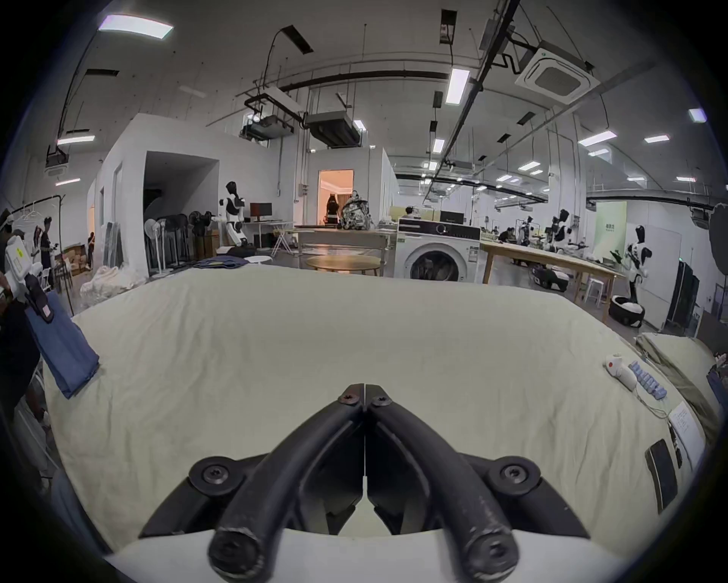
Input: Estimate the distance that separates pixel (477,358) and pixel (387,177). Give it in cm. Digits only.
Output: 765.4
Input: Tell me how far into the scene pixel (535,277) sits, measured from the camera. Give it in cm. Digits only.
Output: 341.7
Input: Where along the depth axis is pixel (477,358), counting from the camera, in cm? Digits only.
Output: 40.2
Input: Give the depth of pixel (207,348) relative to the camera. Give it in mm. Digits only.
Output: 372
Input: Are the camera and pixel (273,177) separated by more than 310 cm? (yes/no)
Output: Yes.
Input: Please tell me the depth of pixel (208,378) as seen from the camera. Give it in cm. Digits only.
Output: 29.8
